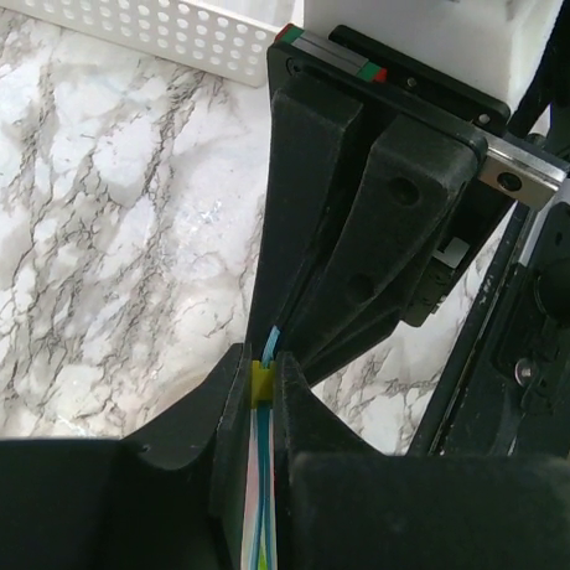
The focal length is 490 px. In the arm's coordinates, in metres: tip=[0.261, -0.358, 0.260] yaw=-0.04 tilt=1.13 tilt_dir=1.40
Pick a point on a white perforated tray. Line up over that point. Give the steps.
White perforated tray: pixel (207, 37)
Spot straight below the gripper: (191, 399)
Gap right in the image ≈ -0.004 m
Gap up in the image ≈ 0.278 m
Image right, in the arm's axes = (cos(yaw), sin(yaw)) = (cos(-0.04), sin(-0.04)) = (0.999, -0.040)
Image up, in the arm's axes = (-sin(yaw), cos(yaw)) = (0.040, 0.999)
Move = gap right × image right + gap up × image up = -0.004 × (0.999, -0.040) + 0.278 × (0.040, 0.999) = (0.007, 0.278) m
Target = tip + move = (0.261, -0.358) + (0.007, 0.278) = (0.268, -0.080) m
Length of the move = √(0.007² + 0.278²) = 0.278 m
Already lined up (within 0.02 m)? 0.278 ≥ 0.02, so no
